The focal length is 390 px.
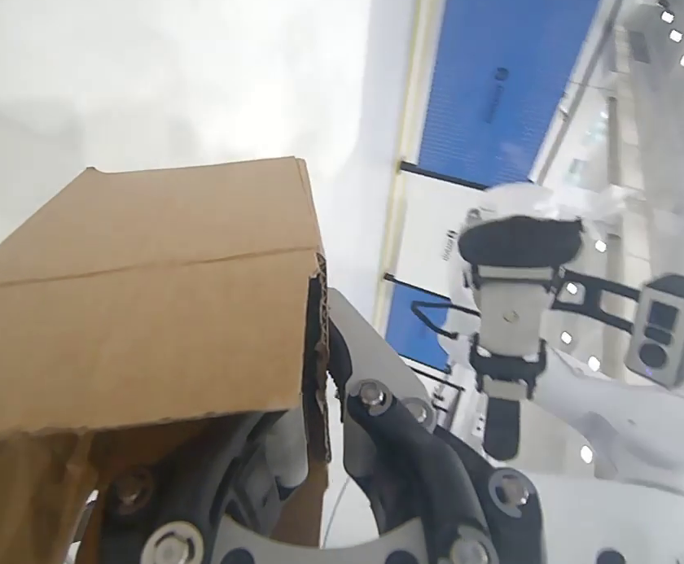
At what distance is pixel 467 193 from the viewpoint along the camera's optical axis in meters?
3.384

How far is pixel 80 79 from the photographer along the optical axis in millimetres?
204

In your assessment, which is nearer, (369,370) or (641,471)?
(369,370)

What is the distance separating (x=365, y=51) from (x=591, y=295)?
46.2 centimetres

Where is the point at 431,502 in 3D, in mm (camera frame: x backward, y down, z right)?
(-65, 37, 15)

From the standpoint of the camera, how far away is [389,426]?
3.20 inches

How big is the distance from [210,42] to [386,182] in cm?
309.1

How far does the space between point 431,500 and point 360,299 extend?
3714 mm

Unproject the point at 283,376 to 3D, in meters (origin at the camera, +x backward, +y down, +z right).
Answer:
(-0.070, 0.017, -0.011)

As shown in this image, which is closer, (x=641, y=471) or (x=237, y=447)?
(x=237, y=447)

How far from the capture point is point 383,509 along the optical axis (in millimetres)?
79

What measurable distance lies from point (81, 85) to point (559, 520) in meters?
0.529

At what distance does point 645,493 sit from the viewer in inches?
14.99

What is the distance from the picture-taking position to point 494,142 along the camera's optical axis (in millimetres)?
2997

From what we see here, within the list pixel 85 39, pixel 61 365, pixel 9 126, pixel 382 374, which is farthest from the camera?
pixel 85 39

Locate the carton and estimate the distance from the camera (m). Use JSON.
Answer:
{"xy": [95, 315], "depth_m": 0.081}

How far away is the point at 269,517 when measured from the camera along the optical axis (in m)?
0.084

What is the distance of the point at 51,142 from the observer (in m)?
0.200
